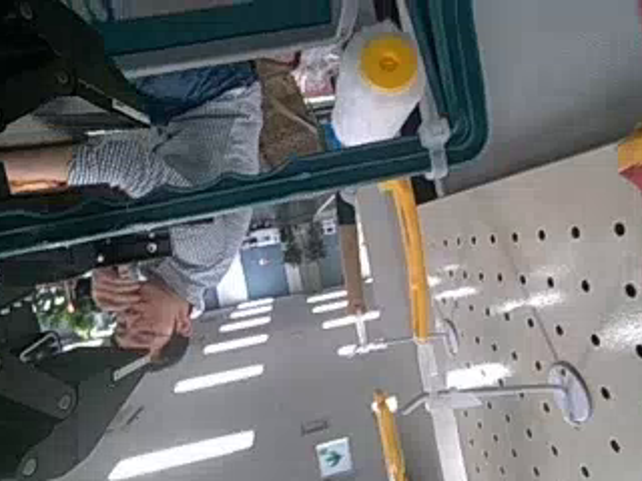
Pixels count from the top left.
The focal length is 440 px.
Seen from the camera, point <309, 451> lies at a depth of 3.00 meters.
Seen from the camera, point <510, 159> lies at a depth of 0.32 meters.
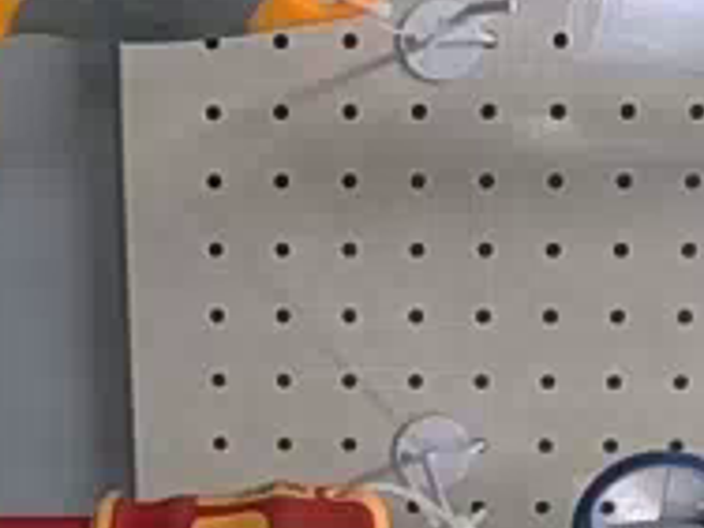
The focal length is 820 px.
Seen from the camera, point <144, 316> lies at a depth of 0.35 meters.
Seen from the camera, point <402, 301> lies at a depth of 0.35 meters.
